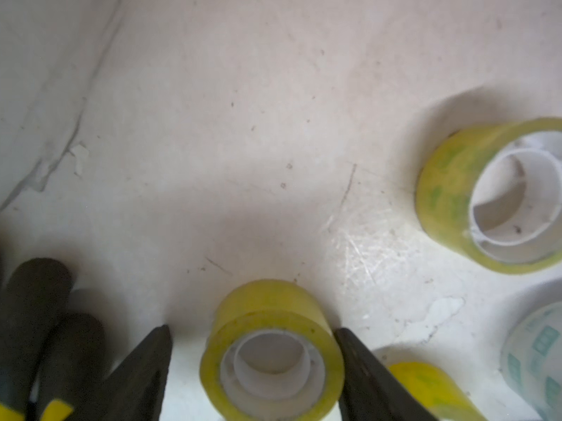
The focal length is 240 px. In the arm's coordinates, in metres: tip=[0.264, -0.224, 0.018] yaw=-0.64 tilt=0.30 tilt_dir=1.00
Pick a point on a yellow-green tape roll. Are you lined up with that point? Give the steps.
Yellow-green tape roll: at (272, 363)
Going straight down, the gripper lands at: (254, 340)
Offset right in the picture ≈ 0.008 m
Offset up in the picture ≈ -0.010 m
Picture right, in the arm's axes = (cos(yaw), sin(yaw)) = (cos(-0.64), sin(-0.64)) = (0.802, -0.597)
Picture up, in the arm's axes = (-sin(yaw), cos(yaw)) = (0.597, 0.802)
Move = offset right × picture right + offset up × picture up = 0.008 × (0.802, -0.597) + (-0.010) × (0.597, 0.802) = (0.000, -0.013) m
Goal = tip + move = (0.264, -0.224) + (0.000, -0.013) = (0.264, -0.237) m
Length of the move = √(0.000² + (-0.013)²) = 0.013 m
Lined up (within 0.02 m)? 0.013 < 0.02, so yes
